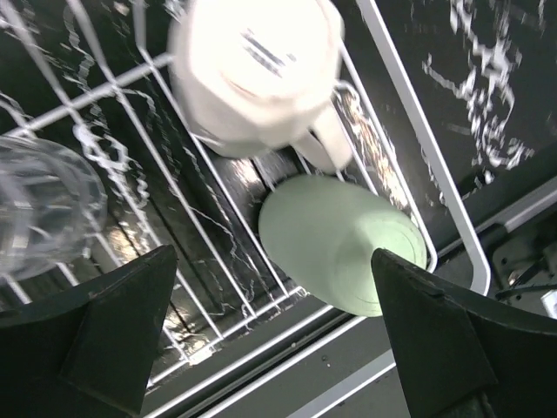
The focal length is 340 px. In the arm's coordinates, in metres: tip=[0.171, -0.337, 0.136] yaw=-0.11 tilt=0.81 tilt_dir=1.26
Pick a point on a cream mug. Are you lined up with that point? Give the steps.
Cream mug: at (257, 70)
Going straight down, the gripper lands at: (245, 224)
Error right in the image ~ -0.010 m (as if seen from straight overhead; perspective puts the point's pixel right of the landing spot)
Error up in the image ~ 0.074 m
Image right, in the arm's axes = (cos(yaw), sin(yaw)) = (cos(-0.11), sin(-0.11)) = (0.994, -0.110)
Image up, in the arm's axes = (-sin(yaw), cos(yaw)) = (0.110, 0.994)
Move = error right * image right + error up * image up = -0.010 * (0.994, -0.110) + 0.074 * (0.110, 0.994) = (-0.002, 0.075) m
Goal = tip + move = (0.171, -0.337) + (-0.002, 0.075) = (0.169, -0.262) m
Distance to move = sqrt((-0.002)**2 + 0.075**2) = 0.075 m
Lined up (within 0.02 m)? 0.075 >= 0.02, so no
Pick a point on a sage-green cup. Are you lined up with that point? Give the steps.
Sage-green cup: at (339, 252)
Going straight down, the gripper lands at: (245, 224)
Error right in the image ~ 0.029 m
Error up in the image ~ 0.000 m
Image right, in the arm's axes = (cos(yaw), sin(yaw)) = (cos(-0.11), sin(-0.11)) = (0.994, -0.110)
Image up, in the arm's axes = (-sin(yaw), cos(yaw)) = (0.110, 0.994)
Move = error right * image right + error up * image up = 0.029 * (0.994, -0.110) + 0.000 * (0.110, 0.994) = (0.029, -0.003) m
Goal = tip + move = (0.171, -0.337) + (0.029, -0.003) = (0.200, -0.340) m
Distance to move = sqrt(0.029**2 + (-0.003)**2) = 0.029 m
Lined up (within 0.02 m)? 0.029 >= 0.02, so no
